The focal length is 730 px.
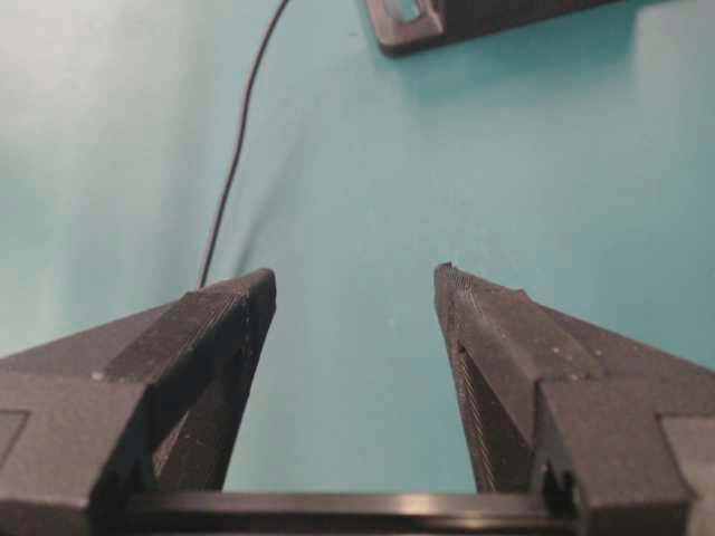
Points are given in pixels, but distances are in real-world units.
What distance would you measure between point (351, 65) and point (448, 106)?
0.06m

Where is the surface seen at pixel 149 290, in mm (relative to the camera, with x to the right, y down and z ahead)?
(-91, 6, 324)

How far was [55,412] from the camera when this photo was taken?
0.260ft

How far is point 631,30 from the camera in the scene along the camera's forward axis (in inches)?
13.73

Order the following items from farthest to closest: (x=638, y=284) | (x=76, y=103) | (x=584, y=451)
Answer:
1. (x=76, y=103)
2. (x=638, y=284)
3. (x=584, y=451)

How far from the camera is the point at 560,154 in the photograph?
0.33 metres

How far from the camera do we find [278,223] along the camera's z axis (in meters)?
0.34

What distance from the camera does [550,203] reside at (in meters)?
0.32

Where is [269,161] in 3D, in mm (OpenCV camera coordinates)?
(-41, -58, 361)

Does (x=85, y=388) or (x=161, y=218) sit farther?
(x=161, y=218)

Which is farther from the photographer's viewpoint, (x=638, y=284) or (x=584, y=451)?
(x=638, y=284)

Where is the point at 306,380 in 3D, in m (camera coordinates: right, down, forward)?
(-0.019, 0.042, 0.299)

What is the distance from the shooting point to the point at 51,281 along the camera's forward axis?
33.5 cm

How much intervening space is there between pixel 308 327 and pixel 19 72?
0.23 metres

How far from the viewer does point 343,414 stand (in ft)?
0.95

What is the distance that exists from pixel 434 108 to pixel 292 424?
0.563 ft

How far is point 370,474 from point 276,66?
8.87 inches

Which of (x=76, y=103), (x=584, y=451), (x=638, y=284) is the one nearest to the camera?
(x=584, y=451)

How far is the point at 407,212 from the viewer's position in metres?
0.33

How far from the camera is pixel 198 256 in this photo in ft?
1.09

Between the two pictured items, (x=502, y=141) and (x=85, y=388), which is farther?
(x=502, y=141)

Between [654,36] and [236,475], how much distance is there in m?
0.28

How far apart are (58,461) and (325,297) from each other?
0.25 metres
